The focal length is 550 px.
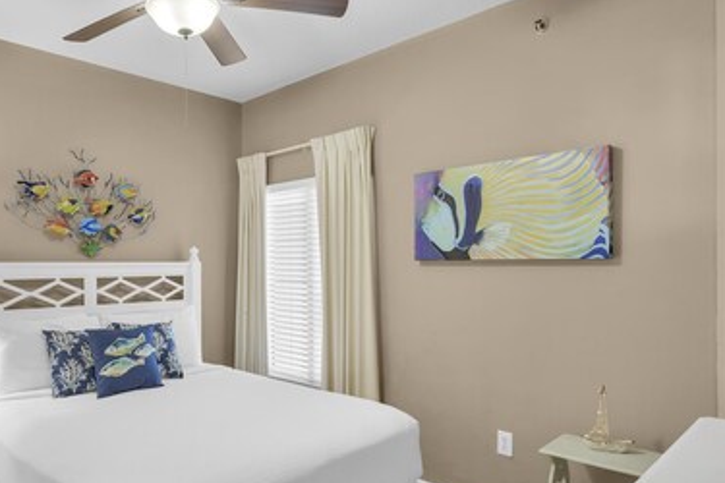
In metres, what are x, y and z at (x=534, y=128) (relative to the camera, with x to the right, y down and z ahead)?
(0.85, -0.57, 2.96)

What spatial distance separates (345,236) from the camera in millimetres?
3669

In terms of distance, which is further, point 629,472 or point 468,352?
point 468,352

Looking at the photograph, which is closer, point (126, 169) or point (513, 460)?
point (513, 460)

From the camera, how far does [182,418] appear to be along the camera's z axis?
237 cm

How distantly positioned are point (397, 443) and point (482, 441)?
88cm

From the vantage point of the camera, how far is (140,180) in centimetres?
384

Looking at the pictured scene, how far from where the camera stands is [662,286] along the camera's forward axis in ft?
8.43

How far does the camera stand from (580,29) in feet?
9.29

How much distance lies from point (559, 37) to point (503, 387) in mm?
1793

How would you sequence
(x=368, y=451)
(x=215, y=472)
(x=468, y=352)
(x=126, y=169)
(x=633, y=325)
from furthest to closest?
(x=126, y=169)
(x=468, y=352)
(x=633, y=325)
(x=368, y=451)
(x=215, y=472)

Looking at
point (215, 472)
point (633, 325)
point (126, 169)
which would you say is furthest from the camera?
point (126, 169)

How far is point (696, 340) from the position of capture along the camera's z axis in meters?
2.48

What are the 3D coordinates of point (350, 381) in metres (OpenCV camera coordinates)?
(-0.09, 0.92, 3.59)

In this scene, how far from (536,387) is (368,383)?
102 cm

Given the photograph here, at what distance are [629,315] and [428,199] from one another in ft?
3.91

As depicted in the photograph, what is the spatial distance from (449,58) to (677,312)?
1770 mm

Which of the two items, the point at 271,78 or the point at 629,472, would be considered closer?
the point at 629,472

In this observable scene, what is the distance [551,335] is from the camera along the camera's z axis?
287 cm

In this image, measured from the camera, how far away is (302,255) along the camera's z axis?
4.03 m

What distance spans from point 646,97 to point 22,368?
131 inches

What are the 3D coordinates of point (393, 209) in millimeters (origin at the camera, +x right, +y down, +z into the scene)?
(175, -194, 3528)

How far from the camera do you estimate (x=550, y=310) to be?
9.45ft
